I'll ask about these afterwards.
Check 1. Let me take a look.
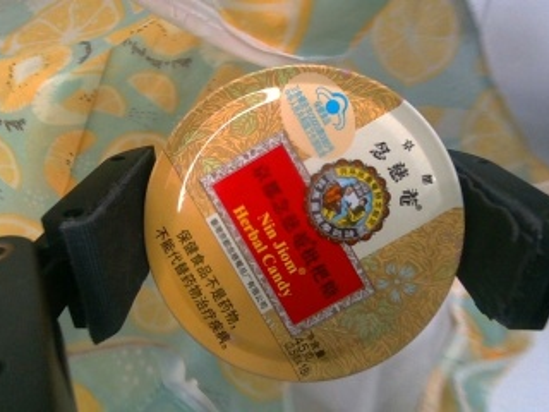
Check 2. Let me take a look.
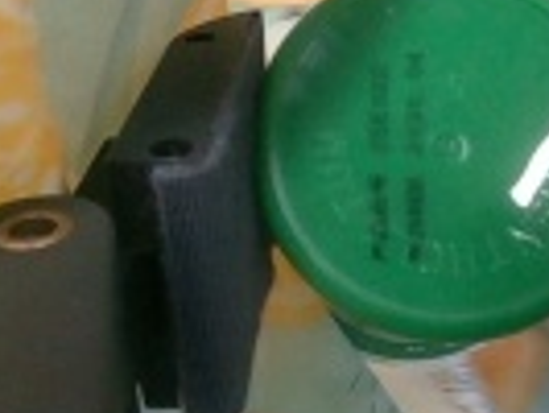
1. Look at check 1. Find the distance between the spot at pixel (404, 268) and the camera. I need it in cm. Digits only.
7.4
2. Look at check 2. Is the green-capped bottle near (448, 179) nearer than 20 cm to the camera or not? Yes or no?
Yes
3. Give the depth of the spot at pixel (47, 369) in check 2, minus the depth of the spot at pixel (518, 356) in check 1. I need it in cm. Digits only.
-14.3
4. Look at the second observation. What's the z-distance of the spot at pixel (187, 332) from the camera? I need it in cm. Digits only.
8.3
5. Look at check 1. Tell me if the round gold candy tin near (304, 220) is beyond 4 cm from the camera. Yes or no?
Yes
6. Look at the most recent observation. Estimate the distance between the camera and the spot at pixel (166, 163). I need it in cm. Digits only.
7.8
